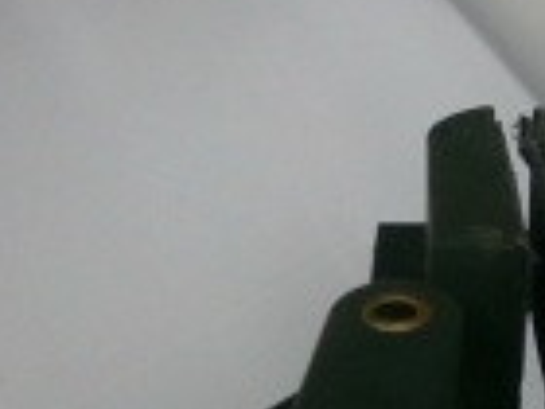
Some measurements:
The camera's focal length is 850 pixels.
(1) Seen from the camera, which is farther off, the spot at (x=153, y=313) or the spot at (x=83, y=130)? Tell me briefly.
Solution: The spot at (x=83, y=130) is further.
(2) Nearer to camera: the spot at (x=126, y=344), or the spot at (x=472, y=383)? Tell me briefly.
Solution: The spot at (x=472, y=383) is in front.
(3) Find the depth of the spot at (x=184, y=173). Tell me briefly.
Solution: Close to 171 millimetres.
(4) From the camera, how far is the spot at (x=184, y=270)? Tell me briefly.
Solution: About 160 millimetres from the camera.
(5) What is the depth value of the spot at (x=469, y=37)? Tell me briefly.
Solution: About 169 millimetres from the camera.
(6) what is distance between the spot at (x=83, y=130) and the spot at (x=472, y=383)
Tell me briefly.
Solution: ~124 millimetres
